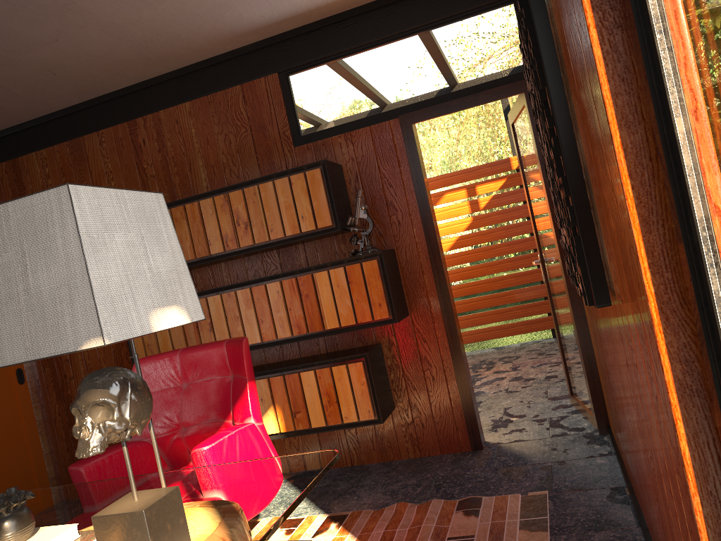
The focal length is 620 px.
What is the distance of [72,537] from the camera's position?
4.54ft

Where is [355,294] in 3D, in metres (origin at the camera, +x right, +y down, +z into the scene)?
(-0.03, 0.13, 3.31)

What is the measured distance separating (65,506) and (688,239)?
1771 mm

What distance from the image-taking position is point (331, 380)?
3375 mm

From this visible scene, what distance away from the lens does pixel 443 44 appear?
11.3 feet

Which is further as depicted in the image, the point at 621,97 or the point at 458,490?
the point at 458,490

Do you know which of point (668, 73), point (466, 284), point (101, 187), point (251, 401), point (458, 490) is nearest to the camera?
point (668, 73)

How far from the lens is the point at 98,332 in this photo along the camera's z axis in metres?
1.00

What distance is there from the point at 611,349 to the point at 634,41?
50.0 inches

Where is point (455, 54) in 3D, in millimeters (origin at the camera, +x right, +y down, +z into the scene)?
(524, -1185, 3427)

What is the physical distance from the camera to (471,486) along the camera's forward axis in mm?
2993

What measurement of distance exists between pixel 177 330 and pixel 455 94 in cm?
207

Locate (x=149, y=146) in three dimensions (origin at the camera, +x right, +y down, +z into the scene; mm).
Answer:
(-1337, -783, 3958)

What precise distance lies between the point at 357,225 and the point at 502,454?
1459 millimetres

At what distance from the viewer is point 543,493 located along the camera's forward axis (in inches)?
108

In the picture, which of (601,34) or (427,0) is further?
(427,0)

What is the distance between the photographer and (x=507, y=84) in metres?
3.33

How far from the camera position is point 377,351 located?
3.51 m

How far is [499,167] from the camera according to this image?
6524 millimetres

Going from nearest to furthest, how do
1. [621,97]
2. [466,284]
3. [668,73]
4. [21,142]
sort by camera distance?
[668,73] < [621,97] < [21,142] < [466,284]

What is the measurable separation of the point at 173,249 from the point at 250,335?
7.46ft

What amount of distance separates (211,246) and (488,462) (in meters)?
1.91

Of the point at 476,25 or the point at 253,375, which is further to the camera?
the point at 476,25
